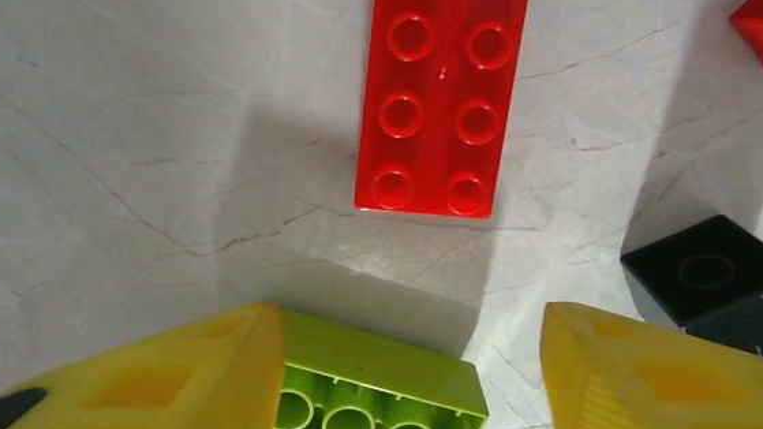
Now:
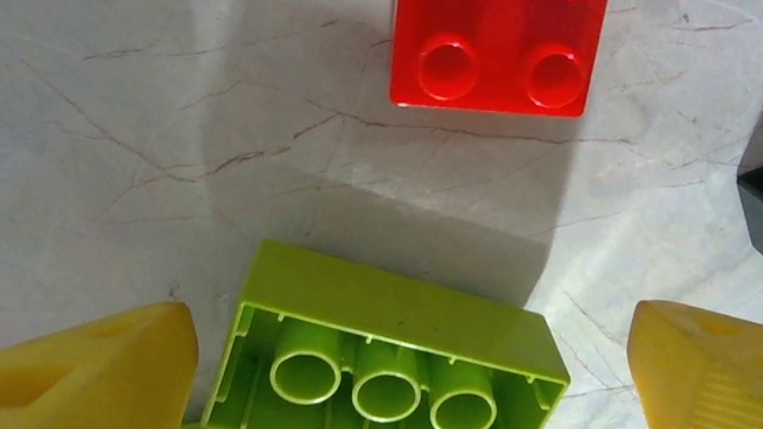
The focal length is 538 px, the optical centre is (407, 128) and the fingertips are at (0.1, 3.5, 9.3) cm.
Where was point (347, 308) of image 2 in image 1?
[320, 355]
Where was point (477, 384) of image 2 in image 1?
[419, 417]
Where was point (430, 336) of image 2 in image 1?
[382, 378]
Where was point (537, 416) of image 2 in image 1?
out of view
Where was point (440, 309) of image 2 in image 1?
[392, 358]
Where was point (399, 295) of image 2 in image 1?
[360, 347]
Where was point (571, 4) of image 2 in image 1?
[476, 147]
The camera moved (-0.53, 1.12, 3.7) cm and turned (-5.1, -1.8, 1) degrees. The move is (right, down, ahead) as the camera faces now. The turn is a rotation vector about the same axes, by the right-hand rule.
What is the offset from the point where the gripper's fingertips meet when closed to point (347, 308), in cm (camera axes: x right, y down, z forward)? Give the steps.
In image 1: (320, 355)
Lens distortion: small
Corrected for the turn = (320, 355) rotated by (5.1, 1.8, -1) degrees = (343, 301)
Parallax in y = 301 - 308 = -7 px, too small to triangulate
Depth ≈ 10.1 cm
Right of the camera = (x - centre x) · depth / focal length = (347 - 407) · 10.1 / 538 = -1.1 cm
Down from the camera = (y - centre y) · depth / focal length = (308 - 128) · 10.1 / 538 = 3.4 cm
Offset = (right, down, depth) - fingertips = (-1.1, 3.4, 10.1) - (0.1, 3.5, 9.3) = (-1.2, -0.1, 0.8) cm
Would the fingertips close on that exact spot? maybe
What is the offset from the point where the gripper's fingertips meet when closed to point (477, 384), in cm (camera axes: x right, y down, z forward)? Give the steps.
In image 1: (419, 417)
Lens distortion: small
Corrected for the turn = (419, 417) rotated by (5.1, 1.8, -1) degrees = (440, 358)
Parallax in x = 440 - 477 = -37 px
Pixels from centre = 440 - 407 = 33 px
Depth = (focal length · move right - pixels from centre · move ahead) / parallax = (538 · (-0.53) - 33 · 3.7) / (-37) = (-285.14 - 122.1) / (-37) = -407.24 / (-37) = 11.0 cm
Right of the camera = (x - centre x) · depth / focal length = (477 - 407) · 11.0 / 538 = 1.4 cm
Down from the camera = (y - centre y) · depth / focal length = (384 - 128) · 11.0 / 538 = 5.2 cm
Offset = (right, down, depth) - fingertips = (1.4, 5.2, 11.0) - (0.1, 3.5, 9.3) = (1.3, 1.7, 1.7) cm
Would the fingertips close on that exact spot? no
